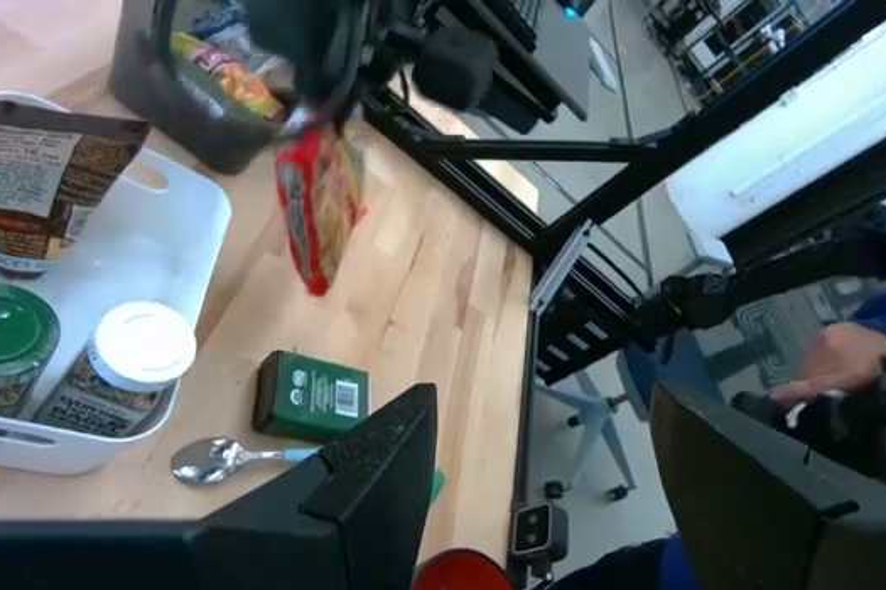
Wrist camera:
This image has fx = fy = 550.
**Question:** Counting everything to the gripper's right as seen by the camera, is the spice jar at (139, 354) one of the things counted?
**Answer:** no

**Question:** If the spice jar were nudged toward the picture's centre line, which way would it travel, left or right?
**Answer:** right

